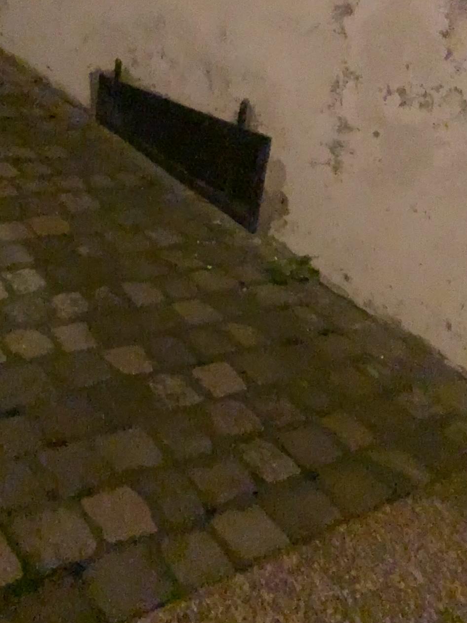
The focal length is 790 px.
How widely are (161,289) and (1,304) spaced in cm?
34

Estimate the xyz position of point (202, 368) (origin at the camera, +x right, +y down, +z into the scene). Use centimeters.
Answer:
(-6, 10, 146)

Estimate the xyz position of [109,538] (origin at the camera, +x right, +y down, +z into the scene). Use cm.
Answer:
(-17, 31, 109)

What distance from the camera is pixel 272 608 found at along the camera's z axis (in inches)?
41.0

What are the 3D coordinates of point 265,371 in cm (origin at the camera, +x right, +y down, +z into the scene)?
(6, 11, 149)

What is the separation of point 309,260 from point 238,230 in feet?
0.70

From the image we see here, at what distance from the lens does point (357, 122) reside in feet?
5.57

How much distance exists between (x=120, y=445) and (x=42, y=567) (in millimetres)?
258

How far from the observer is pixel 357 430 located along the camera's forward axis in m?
1.39

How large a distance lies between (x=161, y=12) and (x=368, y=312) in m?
1.04

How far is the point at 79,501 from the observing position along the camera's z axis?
113 cm

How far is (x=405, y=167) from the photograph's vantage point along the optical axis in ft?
5.35

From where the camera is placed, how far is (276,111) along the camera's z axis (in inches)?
74.0

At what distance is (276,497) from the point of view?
4.00ft

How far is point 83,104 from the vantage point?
2.53 metres

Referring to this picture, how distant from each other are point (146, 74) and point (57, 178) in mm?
470

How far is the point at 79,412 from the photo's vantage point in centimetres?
129

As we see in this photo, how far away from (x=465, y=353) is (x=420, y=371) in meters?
0.10
